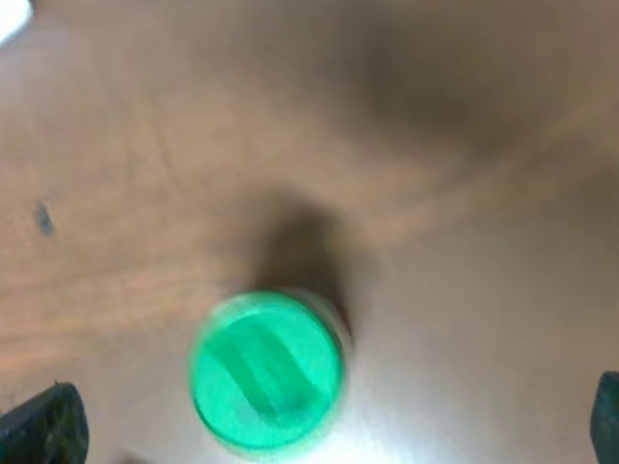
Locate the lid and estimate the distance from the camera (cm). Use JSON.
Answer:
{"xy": [267, 376], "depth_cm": 23.4}

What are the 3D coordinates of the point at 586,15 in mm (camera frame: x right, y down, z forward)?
(165, -129, 313)

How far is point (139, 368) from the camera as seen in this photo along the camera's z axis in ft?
1.050

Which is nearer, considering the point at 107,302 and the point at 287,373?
the point at 287,373

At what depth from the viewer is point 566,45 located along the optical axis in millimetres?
312

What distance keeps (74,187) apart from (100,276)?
2.30 inches

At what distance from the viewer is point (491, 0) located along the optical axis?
0.321 m

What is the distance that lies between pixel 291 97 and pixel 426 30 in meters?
0.091

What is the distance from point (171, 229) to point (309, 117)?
107 millimetres

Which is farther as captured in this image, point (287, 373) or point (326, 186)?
point (326, 186)

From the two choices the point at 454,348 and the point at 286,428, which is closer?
the point at 286,428

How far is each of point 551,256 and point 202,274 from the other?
20.0 centimetres

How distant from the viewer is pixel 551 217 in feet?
0.988

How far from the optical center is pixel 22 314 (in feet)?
1.093

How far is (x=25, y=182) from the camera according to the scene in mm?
344

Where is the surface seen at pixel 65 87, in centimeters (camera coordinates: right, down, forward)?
(-15.5, -9.2, 34.9)

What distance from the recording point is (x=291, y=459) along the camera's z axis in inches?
11.91

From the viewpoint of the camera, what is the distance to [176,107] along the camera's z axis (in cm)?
33.8
